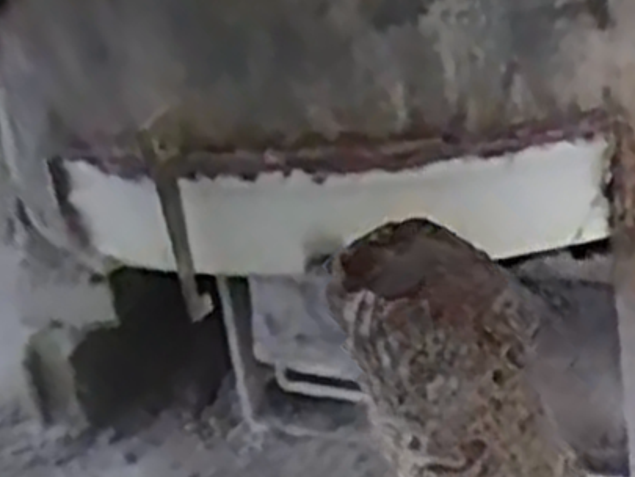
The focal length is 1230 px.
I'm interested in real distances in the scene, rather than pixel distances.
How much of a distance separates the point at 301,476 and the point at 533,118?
822 millimetres

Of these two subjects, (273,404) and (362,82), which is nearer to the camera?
(362,82)

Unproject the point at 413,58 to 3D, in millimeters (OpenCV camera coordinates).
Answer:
(118, -223, 1521)

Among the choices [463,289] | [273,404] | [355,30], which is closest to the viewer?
[463,289]

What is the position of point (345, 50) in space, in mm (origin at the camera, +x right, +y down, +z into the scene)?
(35, -234, 1537)

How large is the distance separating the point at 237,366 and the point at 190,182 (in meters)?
0.597

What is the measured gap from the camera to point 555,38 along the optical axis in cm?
153.3

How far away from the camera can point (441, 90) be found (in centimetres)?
153.0

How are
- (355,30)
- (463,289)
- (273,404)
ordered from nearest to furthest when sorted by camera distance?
(463,289) → (355,30) → (273,404)

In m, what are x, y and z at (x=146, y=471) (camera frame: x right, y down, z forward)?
(-0.300, 0.413, 2.269)

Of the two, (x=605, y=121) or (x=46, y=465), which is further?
(x=46, y=465)

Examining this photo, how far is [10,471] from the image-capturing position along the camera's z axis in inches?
93.33

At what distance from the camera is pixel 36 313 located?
2235 mm

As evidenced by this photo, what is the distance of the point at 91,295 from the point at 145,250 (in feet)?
1.969

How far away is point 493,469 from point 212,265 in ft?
4.551

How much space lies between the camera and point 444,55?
152.1 cm

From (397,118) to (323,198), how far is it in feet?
0.474

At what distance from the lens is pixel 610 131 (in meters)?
1.593

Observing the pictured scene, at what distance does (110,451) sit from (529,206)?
3.619 feet

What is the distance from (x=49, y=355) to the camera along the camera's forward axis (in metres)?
2.311

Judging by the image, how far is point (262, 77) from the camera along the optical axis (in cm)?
157.8

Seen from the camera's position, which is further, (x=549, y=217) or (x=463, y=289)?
(x=549, y=217)

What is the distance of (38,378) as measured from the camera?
2.408m
